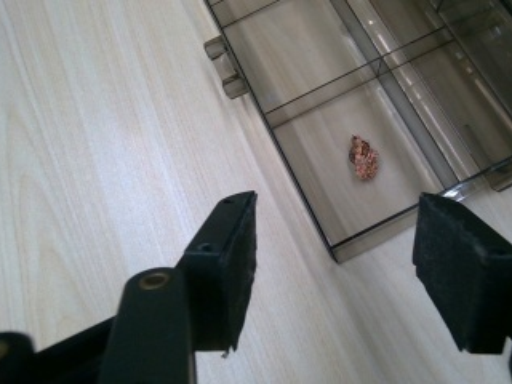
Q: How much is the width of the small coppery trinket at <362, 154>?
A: approx. 1.4 cm
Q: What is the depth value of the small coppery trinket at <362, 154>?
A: approx. 17.5 cm
